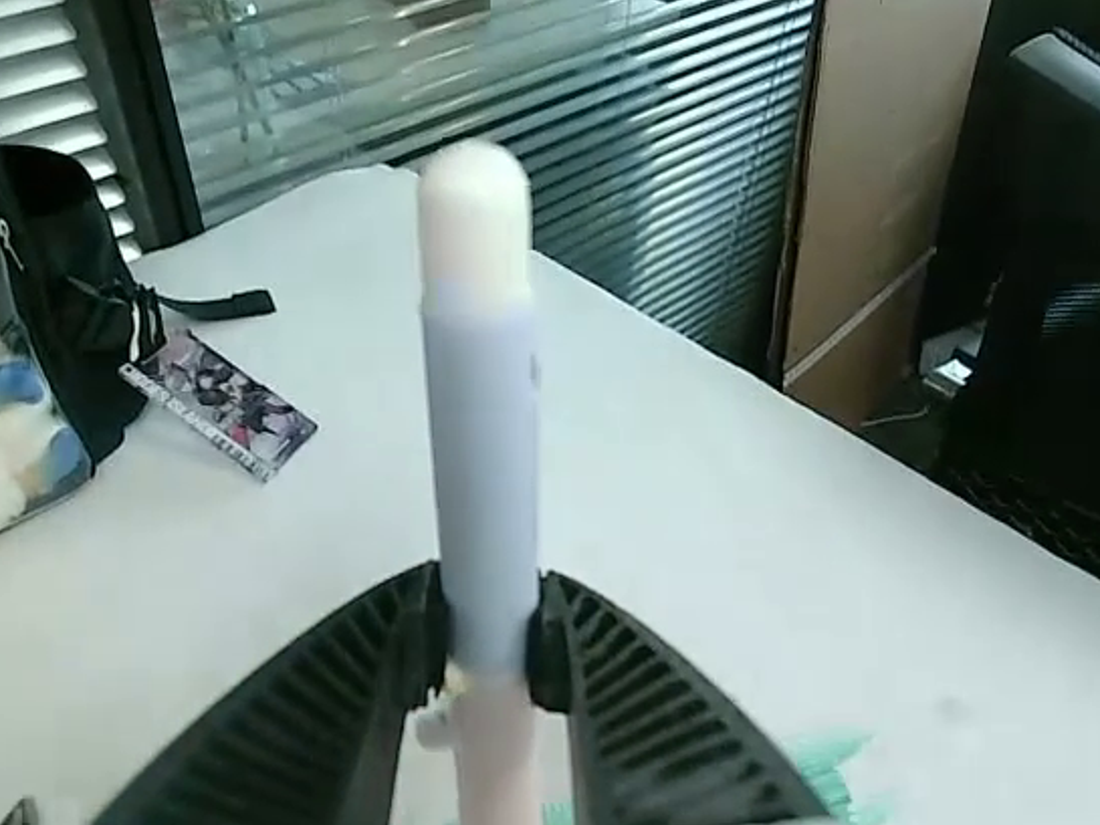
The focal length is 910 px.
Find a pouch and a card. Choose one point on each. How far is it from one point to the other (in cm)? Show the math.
Pouch: at (838, 785), depth: about 38.2 cm
Card: at (225, 392), depth: about 51.8 cm
Gap across the image: about 34.8 cm
Depth gap = 51.8 - 38.2 = 13.6 cm
Total distance = sqrt(gap across the image^2 + depth gap^2) = sqrt(34.8^2 + 13.6^2) = 37.4 cm
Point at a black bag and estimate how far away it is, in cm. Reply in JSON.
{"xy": [3, 263], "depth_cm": 41.9}
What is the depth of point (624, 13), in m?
0.884
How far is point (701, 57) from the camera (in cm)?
98.5
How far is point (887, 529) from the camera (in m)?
0.483
